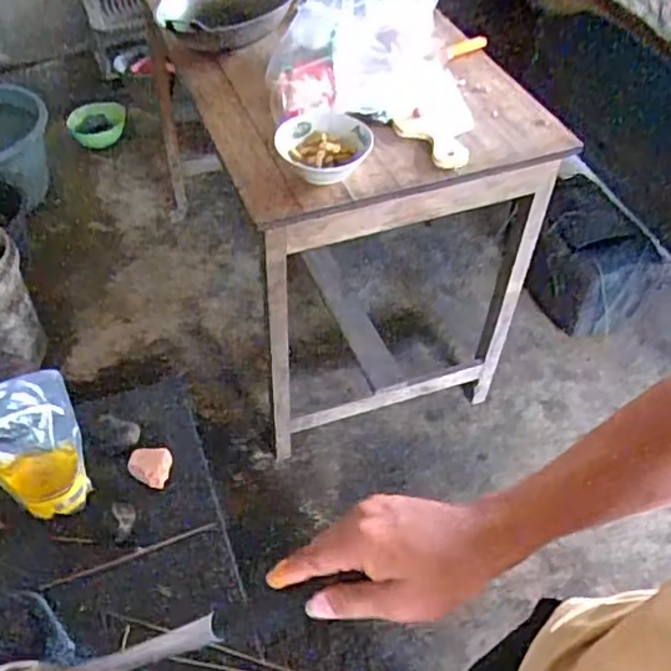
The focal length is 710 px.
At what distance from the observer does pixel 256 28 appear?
140.5cm

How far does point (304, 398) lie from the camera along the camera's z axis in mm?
1845

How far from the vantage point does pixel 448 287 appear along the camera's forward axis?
7.805 ft

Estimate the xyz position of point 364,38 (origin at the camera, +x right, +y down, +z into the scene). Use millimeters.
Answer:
(49, -520, 1276)

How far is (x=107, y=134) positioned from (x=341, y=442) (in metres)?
1.640

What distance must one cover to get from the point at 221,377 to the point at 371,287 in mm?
542

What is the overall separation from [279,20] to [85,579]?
3.598ft

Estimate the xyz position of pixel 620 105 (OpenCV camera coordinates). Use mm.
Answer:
(637, -516, 1681)

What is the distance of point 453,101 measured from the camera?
1.356 metres

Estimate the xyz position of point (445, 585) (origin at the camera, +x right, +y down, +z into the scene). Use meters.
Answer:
(0.070, 0.161, 0.459)

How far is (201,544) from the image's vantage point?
3.645ft

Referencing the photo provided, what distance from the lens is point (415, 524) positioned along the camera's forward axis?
47.8 cm

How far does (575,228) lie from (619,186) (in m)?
0.139

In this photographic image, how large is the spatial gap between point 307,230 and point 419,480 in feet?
2.701

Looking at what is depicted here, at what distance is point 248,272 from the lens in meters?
2.320

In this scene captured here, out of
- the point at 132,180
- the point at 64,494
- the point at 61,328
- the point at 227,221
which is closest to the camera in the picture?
the point at 64,494

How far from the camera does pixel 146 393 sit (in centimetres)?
184.9

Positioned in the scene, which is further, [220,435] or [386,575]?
[220,435]

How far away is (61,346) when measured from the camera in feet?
6.576

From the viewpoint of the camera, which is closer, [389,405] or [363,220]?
[363,220]

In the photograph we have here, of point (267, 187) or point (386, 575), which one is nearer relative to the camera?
point (386, 575)

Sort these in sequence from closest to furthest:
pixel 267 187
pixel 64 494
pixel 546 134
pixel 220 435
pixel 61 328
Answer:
pixel 64 494
pixel 267 187
pixel 546 134
pixel 220 435
pixel 61 328

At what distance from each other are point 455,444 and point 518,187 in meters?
0.734
